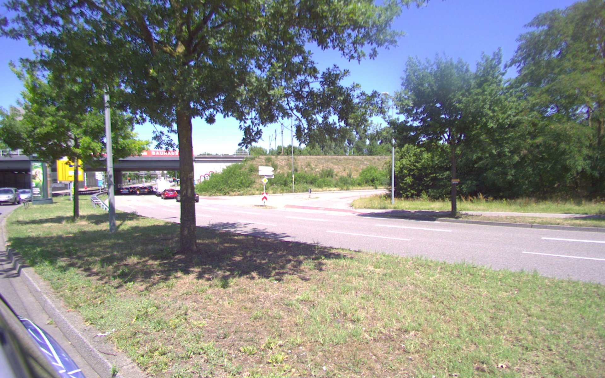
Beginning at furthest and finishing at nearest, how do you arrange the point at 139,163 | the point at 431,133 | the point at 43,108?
the point at 139,163 > the point at 431,133 > the point at 43,108

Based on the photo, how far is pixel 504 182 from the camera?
73.6ft

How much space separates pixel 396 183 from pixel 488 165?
7.73 metres

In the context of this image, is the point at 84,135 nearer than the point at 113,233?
No

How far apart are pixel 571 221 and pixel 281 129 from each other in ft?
205

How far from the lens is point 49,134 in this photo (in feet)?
42.5

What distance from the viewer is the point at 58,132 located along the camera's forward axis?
12.3 m

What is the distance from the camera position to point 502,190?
2346cm

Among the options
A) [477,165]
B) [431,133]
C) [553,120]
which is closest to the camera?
[431,133]

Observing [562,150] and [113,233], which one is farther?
[562,150]

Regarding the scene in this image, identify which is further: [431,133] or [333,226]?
[431,133]

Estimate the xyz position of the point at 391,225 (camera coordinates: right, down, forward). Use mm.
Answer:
(4138, 1617, 13954)

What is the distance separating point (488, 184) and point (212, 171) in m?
46.6

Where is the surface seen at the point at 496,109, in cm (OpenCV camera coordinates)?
(854, -330, 1353)

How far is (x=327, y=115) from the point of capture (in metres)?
5.64

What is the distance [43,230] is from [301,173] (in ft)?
146

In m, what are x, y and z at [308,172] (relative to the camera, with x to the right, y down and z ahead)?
(2.02, -2.73, 57.62)

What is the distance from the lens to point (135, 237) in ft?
32.1

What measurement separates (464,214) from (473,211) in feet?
9.96

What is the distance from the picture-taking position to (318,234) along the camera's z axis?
11.0 metres

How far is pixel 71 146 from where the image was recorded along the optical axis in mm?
14301

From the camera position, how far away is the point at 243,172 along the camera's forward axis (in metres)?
53.6

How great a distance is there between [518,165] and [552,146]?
3284 millimetres
